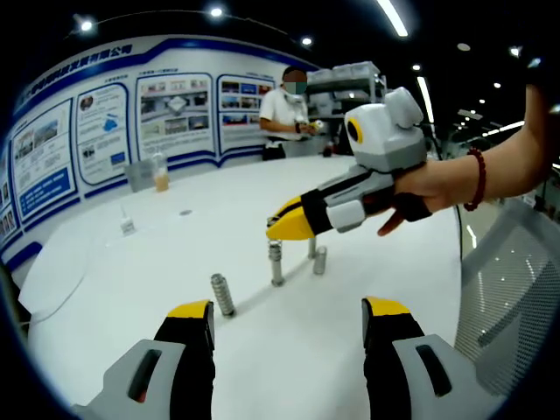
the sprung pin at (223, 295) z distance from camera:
16.4 cm.
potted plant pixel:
Not in this picture.
